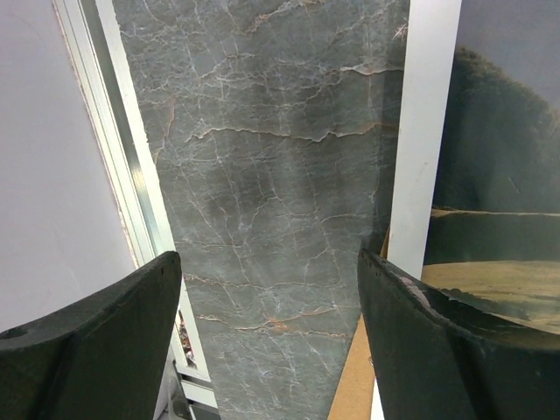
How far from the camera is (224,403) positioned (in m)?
0.243

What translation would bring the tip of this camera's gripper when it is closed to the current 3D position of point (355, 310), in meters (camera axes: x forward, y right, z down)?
(0.016, 0.038, 0.024)

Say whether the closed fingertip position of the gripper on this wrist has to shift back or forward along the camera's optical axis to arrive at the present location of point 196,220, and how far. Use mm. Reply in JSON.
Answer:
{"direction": "forward", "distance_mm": 26}

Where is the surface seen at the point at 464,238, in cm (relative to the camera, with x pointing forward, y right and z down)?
(13.0, 6.3, 1.0)

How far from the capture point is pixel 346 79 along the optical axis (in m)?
0.122

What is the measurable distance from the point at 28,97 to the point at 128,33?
0.317 feet

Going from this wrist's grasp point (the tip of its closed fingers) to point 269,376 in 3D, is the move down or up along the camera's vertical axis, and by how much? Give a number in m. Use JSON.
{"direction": "down", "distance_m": 0.074}

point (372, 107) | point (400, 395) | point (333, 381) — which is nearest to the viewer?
point (400, 395)

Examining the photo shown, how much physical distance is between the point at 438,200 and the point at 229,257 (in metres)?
0.096

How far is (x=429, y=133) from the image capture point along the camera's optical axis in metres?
0.116

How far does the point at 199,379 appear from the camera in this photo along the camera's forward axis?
27.6 cm

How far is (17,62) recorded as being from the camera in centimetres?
19.3

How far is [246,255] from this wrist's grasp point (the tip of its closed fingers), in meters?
0.027

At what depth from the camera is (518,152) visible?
4.43 inches

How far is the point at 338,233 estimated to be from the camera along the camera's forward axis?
15.0 centimetres

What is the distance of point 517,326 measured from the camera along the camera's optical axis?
7.9cm

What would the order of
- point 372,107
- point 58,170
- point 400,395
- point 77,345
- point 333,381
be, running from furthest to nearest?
point 58,170 > point 333,381 > point 372,107 > point 400,395 > point 77,345

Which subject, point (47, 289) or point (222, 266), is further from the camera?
point (47, 289)

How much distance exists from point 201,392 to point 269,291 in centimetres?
15.1

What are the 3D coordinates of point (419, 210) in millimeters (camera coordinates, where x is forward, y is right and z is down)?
(128, 47, 0)

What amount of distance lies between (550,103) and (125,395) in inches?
5.31

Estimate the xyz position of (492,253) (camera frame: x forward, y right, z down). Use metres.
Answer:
(0.129, 0.072, 0.015)

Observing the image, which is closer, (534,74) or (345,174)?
(534,74)

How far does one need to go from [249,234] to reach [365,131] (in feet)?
0.227

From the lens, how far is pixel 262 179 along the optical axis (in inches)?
5.97

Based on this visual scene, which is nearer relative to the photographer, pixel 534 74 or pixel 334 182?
pixel 534 74

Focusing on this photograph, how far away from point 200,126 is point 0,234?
13.1cm
